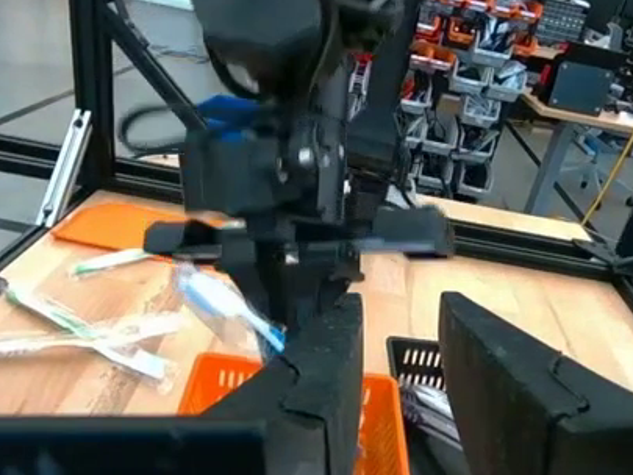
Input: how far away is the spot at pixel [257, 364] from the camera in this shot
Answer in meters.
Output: Looks like 0.385 meters.
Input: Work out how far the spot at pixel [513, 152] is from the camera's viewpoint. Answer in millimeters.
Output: I'd say 3684 millimeters.
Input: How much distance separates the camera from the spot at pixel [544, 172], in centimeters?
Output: Depth: 254.7 centimeters.
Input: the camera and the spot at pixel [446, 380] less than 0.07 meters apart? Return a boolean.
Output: false
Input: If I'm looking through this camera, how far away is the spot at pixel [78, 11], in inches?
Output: 22.7 inches from the camera.
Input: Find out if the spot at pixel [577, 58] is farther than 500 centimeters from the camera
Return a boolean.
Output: false
